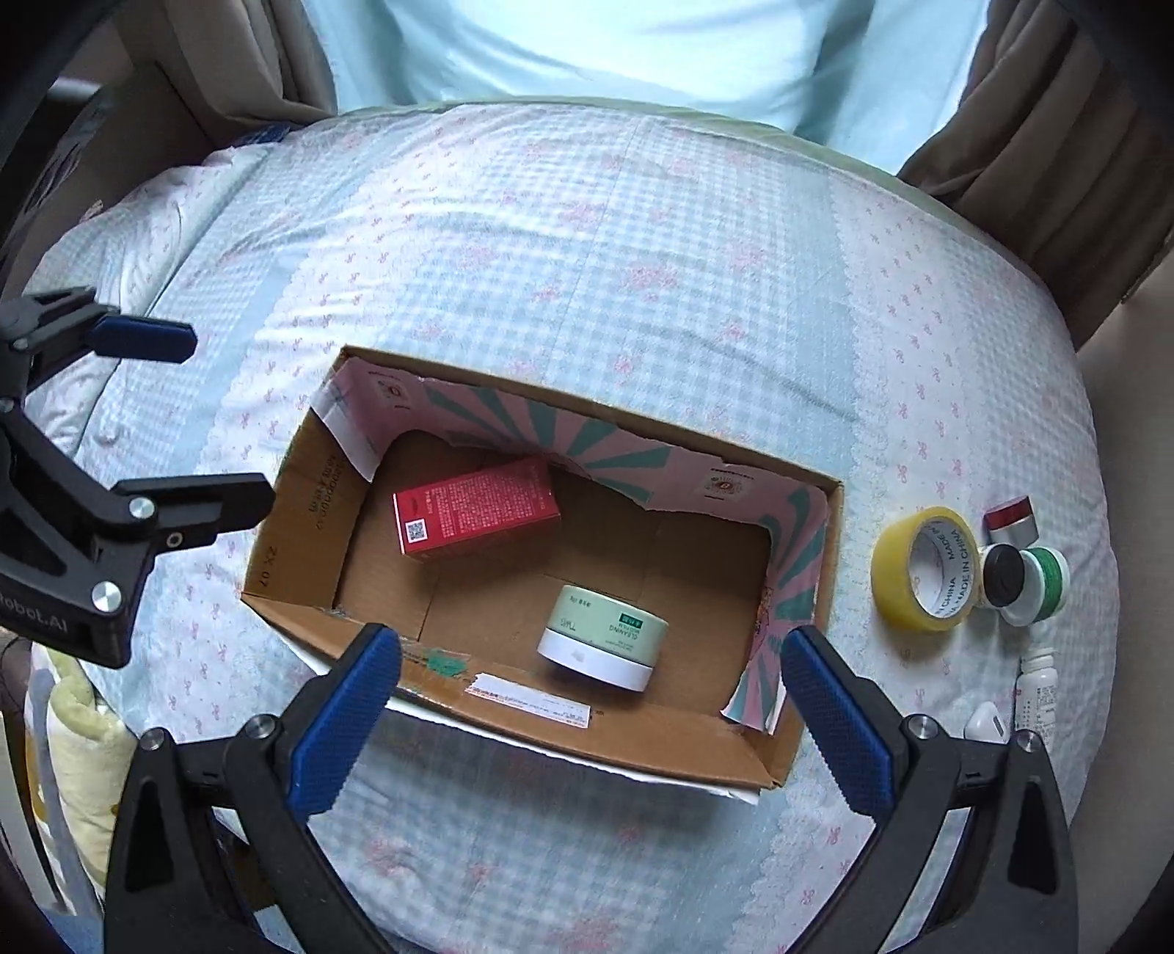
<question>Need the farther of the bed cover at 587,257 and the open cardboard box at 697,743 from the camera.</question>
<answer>the bed cover</answer>
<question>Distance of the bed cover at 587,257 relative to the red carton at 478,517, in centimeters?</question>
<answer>26.7 cm</answer>
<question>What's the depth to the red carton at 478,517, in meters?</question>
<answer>0.273 m</answer>
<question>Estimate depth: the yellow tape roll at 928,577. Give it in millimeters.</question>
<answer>294 mm</answer>
